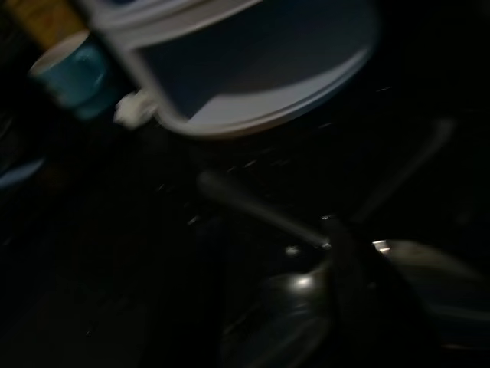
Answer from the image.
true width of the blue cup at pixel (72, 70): 7.5 cm
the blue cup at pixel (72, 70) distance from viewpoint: 33.8 cm
